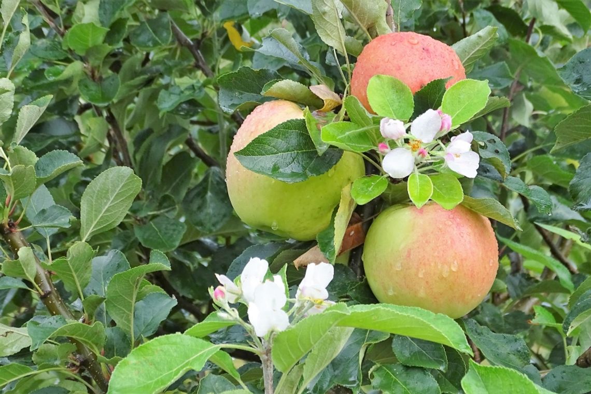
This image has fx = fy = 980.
- Work out how far the green apple near (281, 195) is from the camera's viewpoint.
- Roughly 54.5 cm.
- How far from the apple blossom cluster near (272, 295) is the green apple near (281, 195)?
- Roughly 11.6 cm.
- How far into the scene is the green leaf near (365, 320), counting from the camera?
- Roughly 43.3 cm.
- What is the distance between the camera and the cluster of three apples near (399, 233)?
- Roughly 53.5 cm.
- Does the cluster of three apples near (399, 233) measure less than 7 cm from side to side? Write 1 for yes and 0 for no.
- 0
- Planning a pinch grasp: is the red apple near (431, 257) narrower than the 10 cm finger gap? Write 1 for yes and 0 for no.
- 1
- Before I do anything, I need to know how wide the green apple near (281, 195) is.
- Roughly 7.3 cm.
